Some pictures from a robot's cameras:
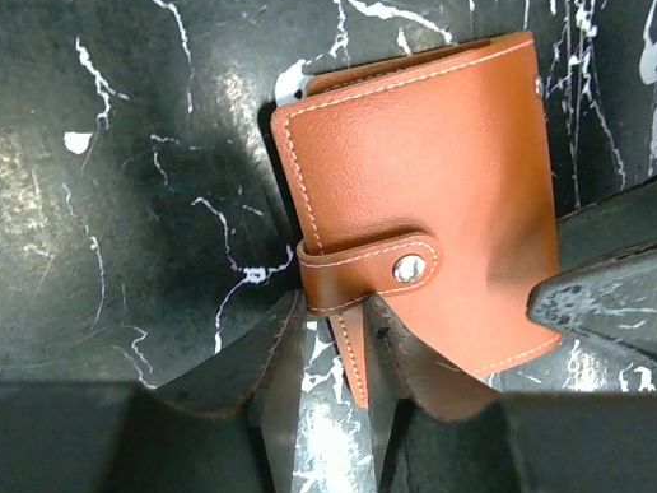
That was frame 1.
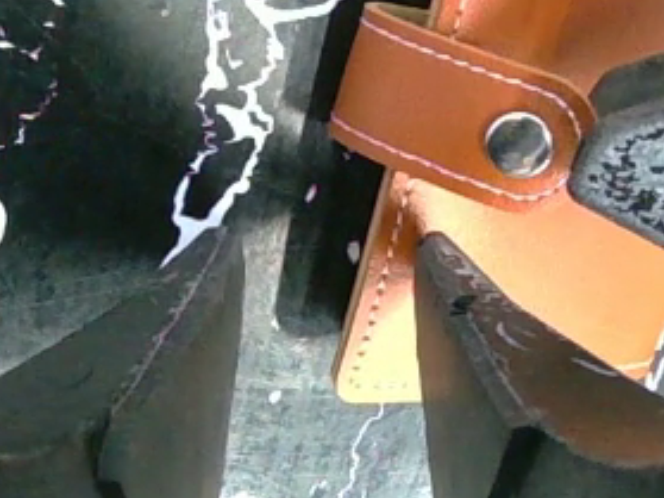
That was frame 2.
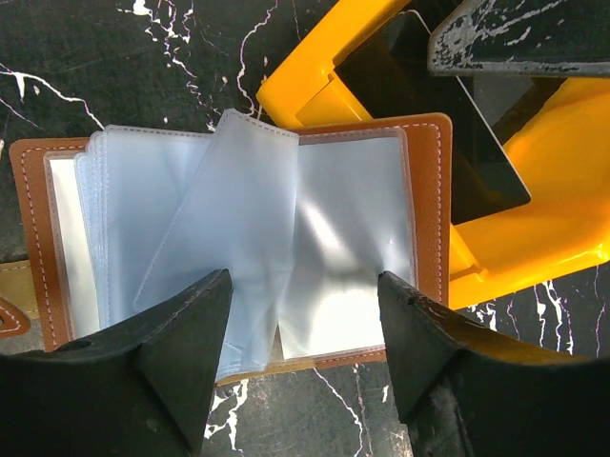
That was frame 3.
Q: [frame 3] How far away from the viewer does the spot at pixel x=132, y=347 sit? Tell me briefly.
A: Depth: 7.1 centimetres.
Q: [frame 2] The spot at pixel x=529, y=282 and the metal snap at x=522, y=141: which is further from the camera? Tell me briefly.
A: Probably the spot at pixel x=529, y=282.
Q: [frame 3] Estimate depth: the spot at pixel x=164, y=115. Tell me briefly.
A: Estimated at 14.7 centimetres.
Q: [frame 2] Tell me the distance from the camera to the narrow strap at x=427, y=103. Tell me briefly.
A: Depth: 13.4 centimetres.
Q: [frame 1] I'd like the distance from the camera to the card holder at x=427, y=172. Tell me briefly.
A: Close to 13.6 centimetres.
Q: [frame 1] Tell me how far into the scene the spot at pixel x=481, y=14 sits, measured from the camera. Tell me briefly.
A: 14.4 centimetres or so.
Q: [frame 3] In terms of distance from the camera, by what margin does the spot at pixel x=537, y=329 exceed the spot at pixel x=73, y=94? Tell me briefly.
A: About 8.8 centimetres.
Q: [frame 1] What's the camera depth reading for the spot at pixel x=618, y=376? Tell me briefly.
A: Around 21.7 centimetres.
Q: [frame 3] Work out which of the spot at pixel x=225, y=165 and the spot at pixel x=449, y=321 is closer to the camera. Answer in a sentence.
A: The spot at pixel x=449, y=321 sits closer.
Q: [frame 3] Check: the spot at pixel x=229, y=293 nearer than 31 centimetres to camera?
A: Yes.
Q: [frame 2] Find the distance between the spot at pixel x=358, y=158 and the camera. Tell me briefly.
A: Somewhere near 15.8 centimetres.
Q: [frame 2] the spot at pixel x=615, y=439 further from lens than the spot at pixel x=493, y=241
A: No.
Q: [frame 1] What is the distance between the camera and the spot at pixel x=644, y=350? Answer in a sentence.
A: It's about 13.3 centimetres away.
